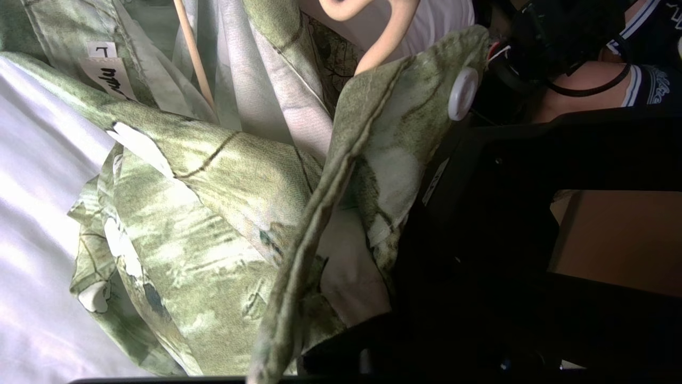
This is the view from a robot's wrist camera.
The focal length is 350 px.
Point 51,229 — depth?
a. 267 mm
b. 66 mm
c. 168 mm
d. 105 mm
a. 267 mm
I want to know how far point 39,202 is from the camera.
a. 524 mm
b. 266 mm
b. 266 mm
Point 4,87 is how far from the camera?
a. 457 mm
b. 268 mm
b. 268 mm
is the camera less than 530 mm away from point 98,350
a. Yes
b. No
a. Yes
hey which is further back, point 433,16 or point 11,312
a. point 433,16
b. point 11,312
a. point 433,16
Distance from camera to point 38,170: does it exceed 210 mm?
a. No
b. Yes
b. Yes
